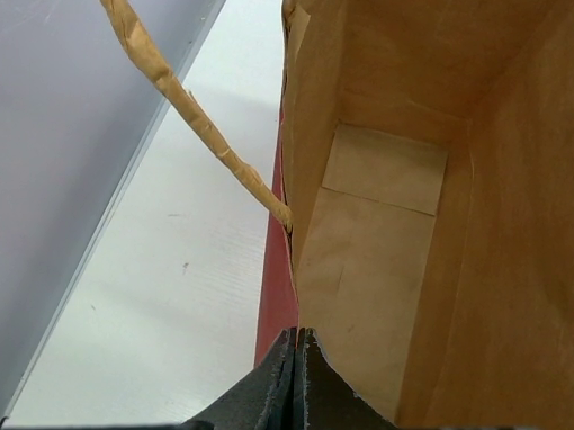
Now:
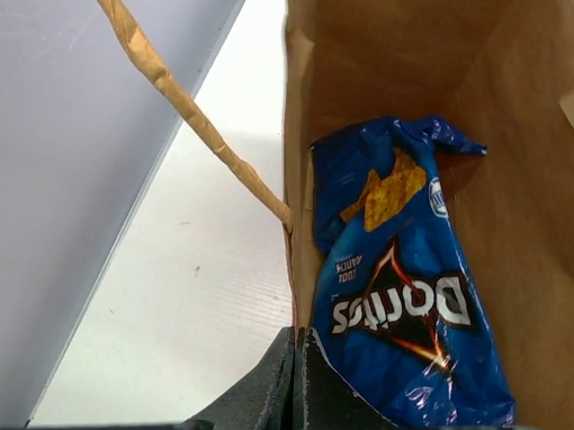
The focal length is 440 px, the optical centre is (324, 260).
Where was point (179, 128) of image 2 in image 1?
[167, 109]
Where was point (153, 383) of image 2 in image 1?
[138, 384]
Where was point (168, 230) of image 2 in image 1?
[154, 221]
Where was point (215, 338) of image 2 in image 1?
[203, 339]
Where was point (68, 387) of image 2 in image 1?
[46, 386]
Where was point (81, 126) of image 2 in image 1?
[60, 107]
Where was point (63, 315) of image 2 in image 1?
[40, 310]
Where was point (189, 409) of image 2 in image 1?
[175, 412]
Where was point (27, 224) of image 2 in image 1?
[0, 216]
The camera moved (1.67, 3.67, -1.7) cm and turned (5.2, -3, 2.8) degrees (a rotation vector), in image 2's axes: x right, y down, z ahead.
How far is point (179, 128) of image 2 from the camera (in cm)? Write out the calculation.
Same point in image 1: (167, 109)
Lens distortion: small
Corrected for the turn = (167, 109) rotated by (-5.2, 3, -2.8) degrees = (190, 161)
Shift in y = 161 - 128 = 33 px
Pixels from centre = 161 - 260 = -99 px
Depth = (focal length × move down - pixels from centre × move ahead) / shift = (440 × 3.67 - (-99) × (-1.7)) / 33 = (1614.8 - 168.3) / 33 = 1446.5 / 33 = 43.8 cm
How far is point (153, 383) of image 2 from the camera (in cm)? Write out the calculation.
Same point in image 1: (138, 384)
Lens distortion: small
Corrected for the turn = (138, 384) rotated by (-5.2, 3, -2.8) degrees = (167, 434)
Shift in y = 434 - 383 = 51 px
Pixels from centre = 434 - 260 = 174 px
Depth = (focal length × move down - pixels from centre × move ahead) / shift = (440 × 3.67 - 174 × (-1.7)) / 51 = (1614.8 - (-295.8)) / 51 = 1910.6 / 51 = 37.5 cm
